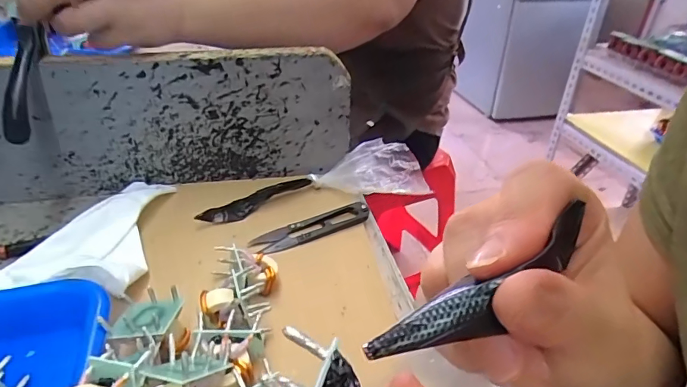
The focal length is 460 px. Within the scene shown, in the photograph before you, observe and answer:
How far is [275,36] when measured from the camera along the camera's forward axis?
53.8 centimetres

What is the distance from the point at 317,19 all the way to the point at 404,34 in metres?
0.257

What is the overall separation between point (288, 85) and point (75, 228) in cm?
20.5

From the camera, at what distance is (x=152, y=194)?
389mm

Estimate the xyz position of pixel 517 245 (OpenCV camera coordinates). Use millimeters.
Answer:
(47, 14, 122)

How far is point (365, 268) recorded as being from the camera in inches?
13.58

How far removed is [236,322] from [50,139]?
245 mm

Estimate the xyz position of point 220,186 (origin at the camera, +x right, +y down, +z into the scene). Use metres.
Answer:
(-0.117, -0.007, 0.436)

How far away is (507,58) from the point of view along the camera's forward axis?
6.852ft

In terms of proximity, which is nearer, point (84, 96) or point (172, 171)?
point (84, 96)

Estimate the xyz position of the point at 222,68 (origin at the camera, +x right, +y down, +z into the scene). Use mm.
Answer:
(-101, -104, 381)

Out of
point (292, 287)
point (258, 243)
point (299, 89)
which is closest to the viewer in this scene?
point (292, 287)

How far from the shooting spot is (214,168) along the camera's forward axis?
43.3 cm

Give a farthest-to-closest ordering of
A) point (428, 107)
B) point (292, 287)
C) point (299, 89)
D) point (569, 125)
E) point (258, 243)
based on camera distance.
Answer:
point (569, 125) → point (428, 107) → point (299, 89) → point (258, 243) → point (292, 287)

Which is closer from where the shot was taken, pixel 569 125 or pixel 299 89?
pixel 299 89

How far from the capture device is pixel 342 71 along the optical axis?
1.341 feet

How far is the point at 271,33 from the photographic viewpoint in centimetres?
53.1

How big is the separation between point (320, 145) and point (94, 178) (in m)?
0.208

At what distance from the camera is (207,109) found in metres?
0.401

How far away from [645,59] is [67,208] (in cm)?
118.5

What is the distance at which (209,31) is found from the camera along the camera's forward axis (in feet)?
1.594

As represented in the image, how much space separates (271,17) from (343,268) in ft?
1.009

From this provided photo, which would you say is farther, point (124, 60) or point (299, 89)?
point (299, 89)
